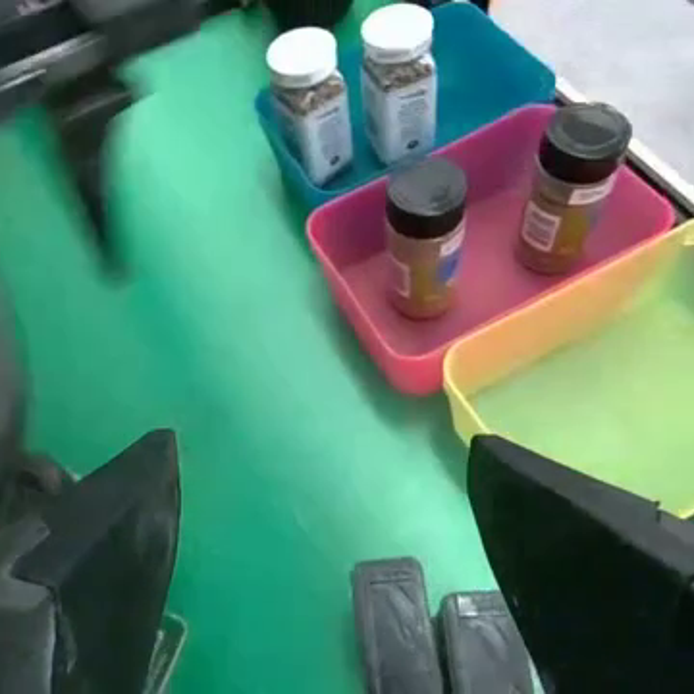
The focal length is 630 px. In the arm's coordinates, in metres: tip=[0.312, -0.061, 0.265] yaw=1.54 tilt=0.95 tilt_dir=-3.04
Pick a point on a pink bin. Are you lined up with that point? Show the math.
Pink bin: at (494, 241)
Where the gripper would land, going straight down: (375, 632)
Offset right in the image ≈ 0.103 m
Offset up in the image ≈ 0.262 m
Image right, in the arm's axes = (cos(yaw), sin(yaw)) = (cos(1.54), sin(1.54)) = (0.031, 1.000)
Image up, in the arm's axes = (-sin(yaw), cos(yaw)) = (-1.000, 0.031)
Move = offset right × image right + offset up × image up = 0.103 × (0.031, 1.000) + 0.262 × (-1.000, 0.031) = (-0.259, 0.111) m
Goal = tip + move = (0.312, -0.061) + (-0.259, 0.111) = (0.053, 0.050) m
Distance to move = √((-0.259)² + 0.111²) = 0.282 m
Lined up (within 0.02 m)? 0.282 ≥ 0.02, so no
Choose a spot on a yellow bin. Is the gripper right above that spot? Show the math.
Yellow bin: at (687, 367)
Where the gripper would land, going straight down: (375, 632)
Offset right in the image ≈ 0.196 m
Offset up in the image ≈ 0.152 m
Image right, in the arm's axes = (cos(yaw), sin(yaw)) = (cos(1.54), sin(1.54)) = (0.031, 1.000)
Image up, in the arm's axes = (-sin(yaw), cos(yaw)) = (-1.000, 0.031)
Move = offset right × image right + offset up × image up = 0.196 × (0.031, 1.000) + 0.152 × (-1.000, 0.031) = (-0.146, 0.201) m
Goal = tip + move = (0.312, -0.061) + (-0.146, 0.201) = (0.166, 0.140) m
Distance to move = √((-0.146)² + 0.201²) = 0.248 m
Lined up (within 0.02 m)? 0.248 ≥ 0.02, so no
